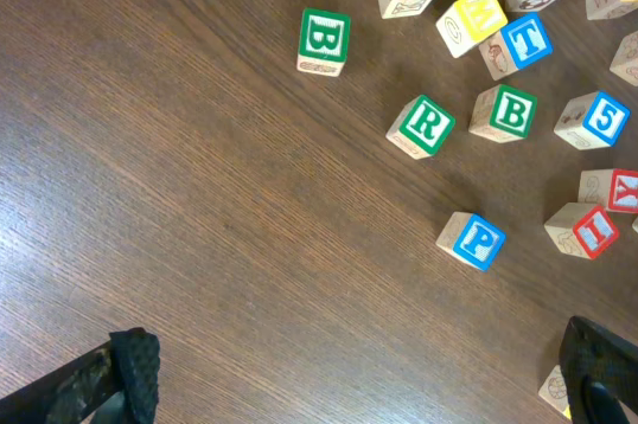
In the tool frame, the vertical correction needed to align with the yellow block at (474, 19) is 7.5 cm up.
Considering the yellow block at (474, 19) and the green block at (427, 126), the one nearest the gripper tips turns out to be the green block.
